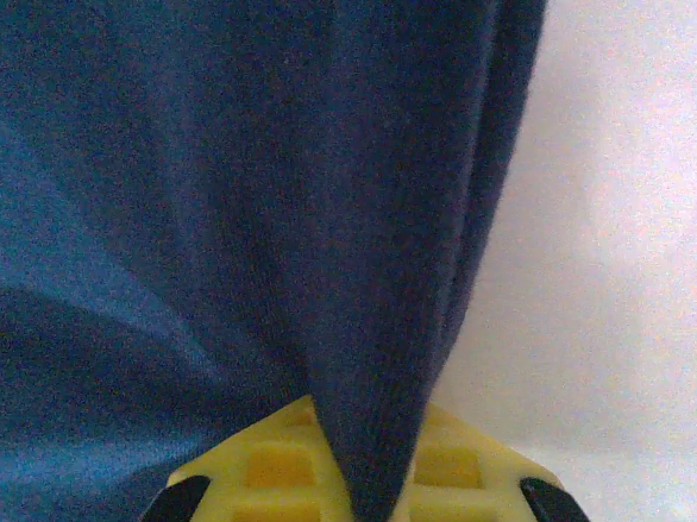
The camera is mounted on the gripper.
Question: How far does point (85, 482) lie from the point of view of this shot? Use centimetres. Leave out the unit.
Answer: 13.0

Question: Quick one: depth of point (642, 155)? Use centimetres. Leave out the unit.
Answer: 7.3

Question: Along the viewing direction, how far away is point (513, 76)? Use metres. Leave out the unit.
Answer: 0.081

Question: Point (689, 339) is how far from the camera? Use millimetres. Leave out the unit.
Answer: 77

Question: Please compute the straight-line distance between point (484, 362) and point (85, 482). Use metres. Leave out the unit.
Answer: 0.115

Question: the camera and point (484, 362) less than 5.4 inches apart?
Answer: yes

